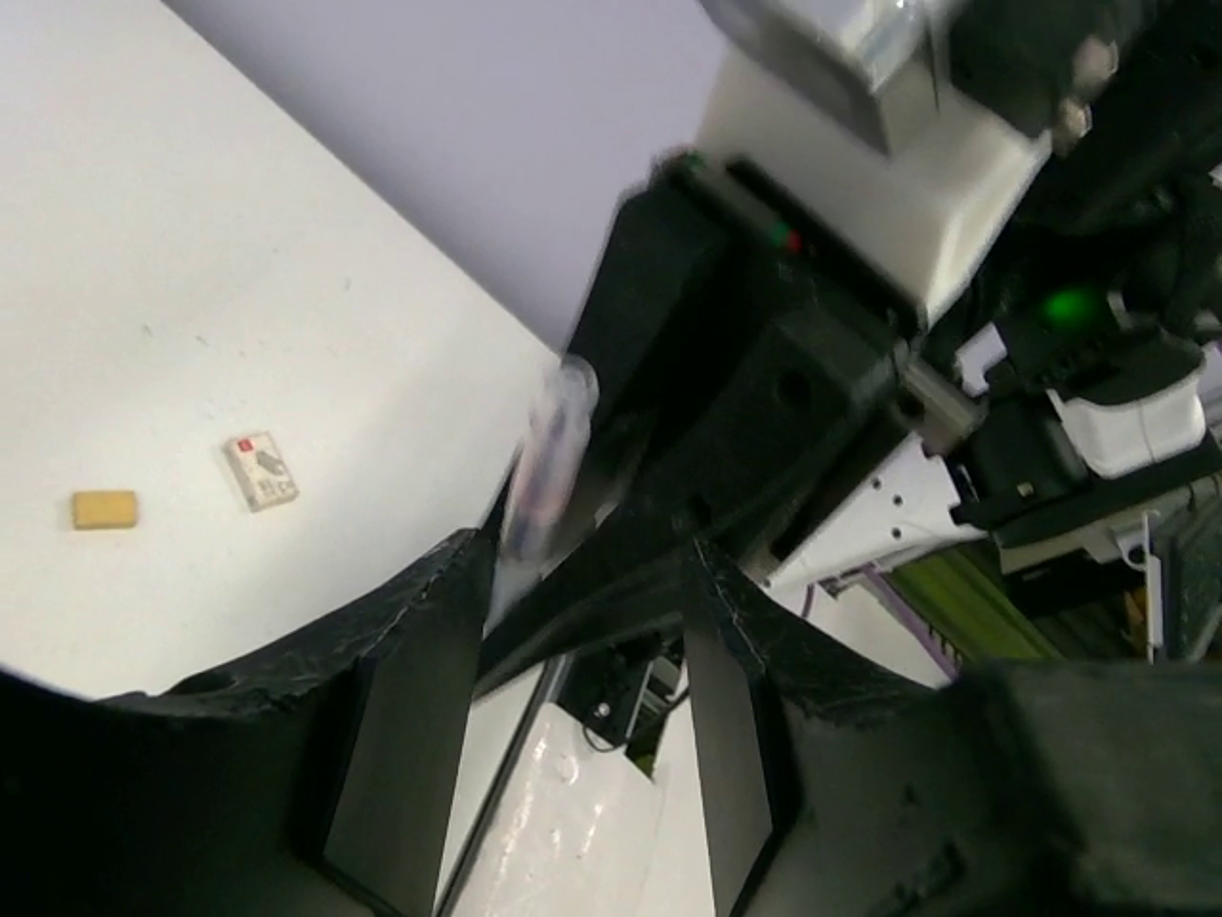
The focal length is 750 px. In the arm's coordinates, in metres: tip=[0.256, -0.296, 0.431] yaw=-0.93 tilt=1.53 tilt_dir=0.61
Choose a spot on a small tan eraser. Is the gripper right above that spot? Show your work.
Small tan eraser: at (96, 507)
Going straight down, the gripper lands at: (532, 582)
Offset right in the image ≈ -0.100 m
Offset up in the image ≈ 0.179 m
Image right, in the arm's axes = (cos(yaw), sin(yaw)) = (cos(-0.93), sin(-0.93)) = (0.598, -0.802)
Image up, in the arm's axes = (-sin(yaw), cos(yaw)) = (0.802, 0.598)
Move = offset right × image right + offset up × image up = -0.100 × (0.598, -0.802) + 0.179 × (0.802, 0.598) = (0.084, 0.187) m
Target = tip + move = (0.256, -0.296) + (0.084, 0.187) = (0.340, -0.109) m
Distance to move = √(0.084² + 0.187²) = 0.205 m
Lined up (within 0.02 m)? 0.205 ≥ 0.02, so no
